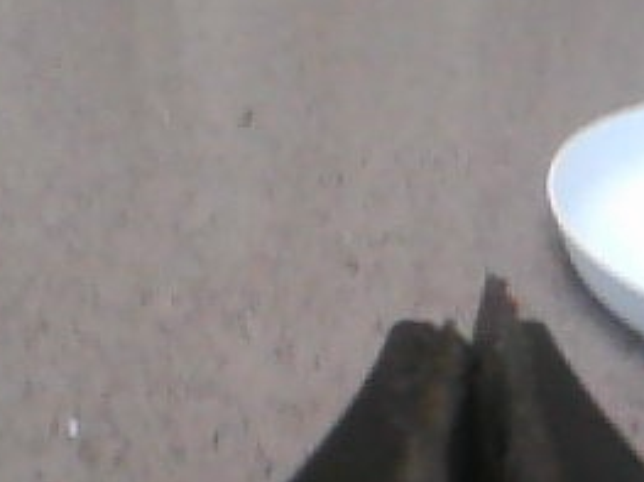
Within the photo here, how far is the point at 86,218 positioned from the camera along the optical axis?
38.8cm

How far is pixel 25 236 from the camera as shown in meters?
0.378

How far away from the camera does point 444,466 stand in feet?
0.305

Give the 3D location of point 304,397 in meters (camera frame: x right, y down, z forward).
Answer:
(-0.004, 0.037, 0.295)

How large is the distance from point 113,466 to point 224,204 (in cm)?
13.5

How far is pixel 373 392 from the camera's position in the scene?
4.14 inches

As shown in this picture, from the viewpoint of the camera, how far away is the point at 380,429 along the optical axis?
0.097 m

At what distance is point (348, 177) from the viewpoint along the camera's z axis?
0.414 meters

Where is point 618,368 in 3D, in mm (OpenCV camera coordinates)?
(75, 33, 302)

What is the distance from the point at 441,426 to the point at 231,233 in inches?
11.08

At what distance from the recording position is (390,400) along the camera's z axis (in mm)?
103

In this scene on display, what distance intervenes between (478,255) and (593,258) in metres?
0.050

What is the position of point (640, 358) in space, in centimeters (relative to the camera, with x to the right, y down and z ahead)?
(8.2, 3.1, 30.7)

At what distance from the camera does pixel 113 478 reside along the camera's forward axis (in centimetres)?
27.0

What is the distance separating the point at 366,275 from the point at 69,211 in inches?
4.05

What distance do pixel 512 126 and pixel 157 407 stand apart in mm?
215

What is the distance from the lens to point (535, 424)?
0.096 meters
